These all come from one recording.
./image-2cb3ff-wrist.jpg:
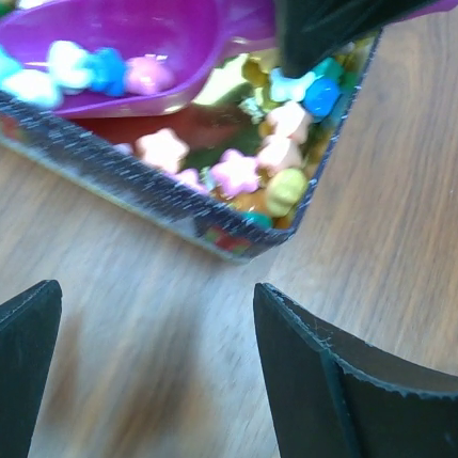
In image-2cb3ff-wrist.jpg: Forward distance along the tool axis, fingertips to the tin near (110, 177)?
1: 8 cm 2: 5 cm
2
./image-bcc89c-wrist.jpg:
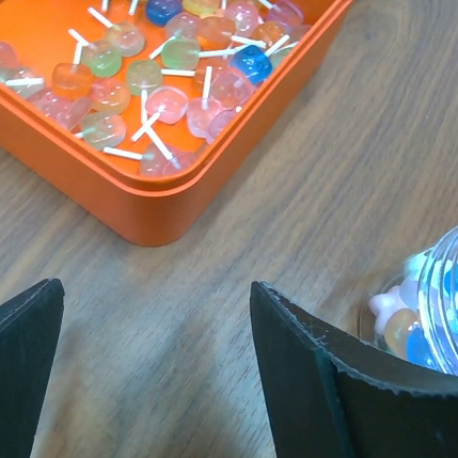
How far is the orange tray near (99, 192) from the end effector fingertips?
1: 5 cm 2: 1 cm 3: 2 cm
1
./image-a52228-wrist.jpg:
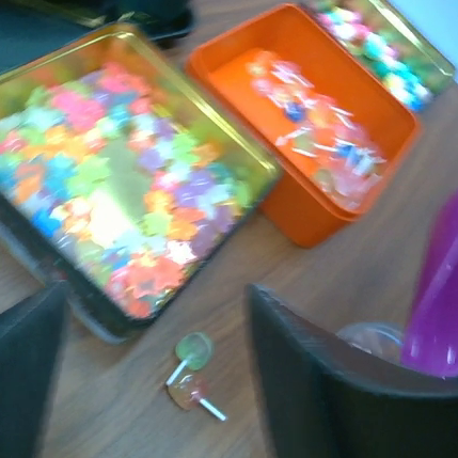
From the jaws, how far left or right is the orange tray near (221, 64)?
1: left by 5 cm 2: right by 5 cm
2
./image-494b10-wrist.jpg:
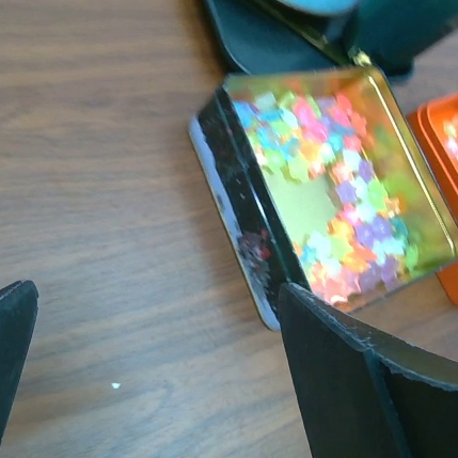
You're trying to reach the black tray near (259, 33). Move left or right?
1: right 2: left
1
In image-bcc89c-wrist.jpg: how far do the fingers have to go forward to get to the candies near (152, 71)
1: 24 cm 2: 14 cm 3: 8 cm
2
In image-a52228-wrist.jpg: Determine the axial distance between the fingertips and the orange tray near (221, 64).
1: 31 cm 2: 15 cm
1
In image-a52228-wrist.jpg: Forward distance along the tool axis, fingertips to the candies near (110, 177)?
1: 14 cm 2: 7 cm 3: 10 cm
1
